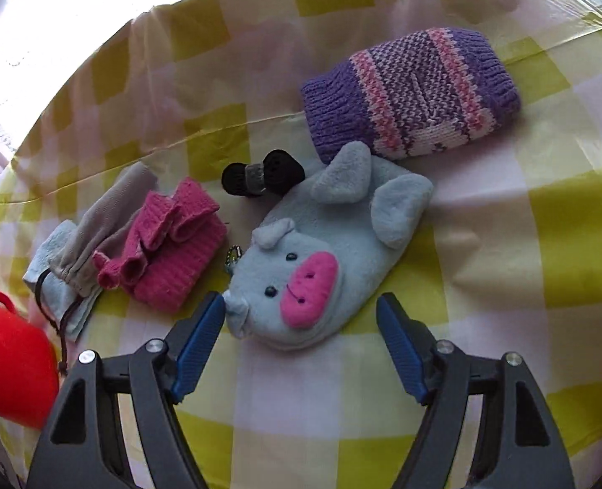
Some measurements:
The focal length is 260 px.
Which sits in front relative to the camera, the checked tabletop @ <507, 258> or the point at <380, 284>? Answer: checked tabletop @ <507, 258>
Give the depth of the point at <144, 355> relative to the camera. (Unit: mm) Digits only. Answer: 68
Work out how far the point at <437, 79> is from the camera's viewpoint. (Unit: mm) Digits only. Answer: 98
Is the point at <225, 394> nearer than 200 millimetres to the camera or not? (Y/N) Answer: Y
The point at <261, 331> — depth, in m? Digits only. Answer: 0.114
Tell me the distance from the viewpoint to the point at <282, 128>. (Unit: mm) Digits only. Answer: 162
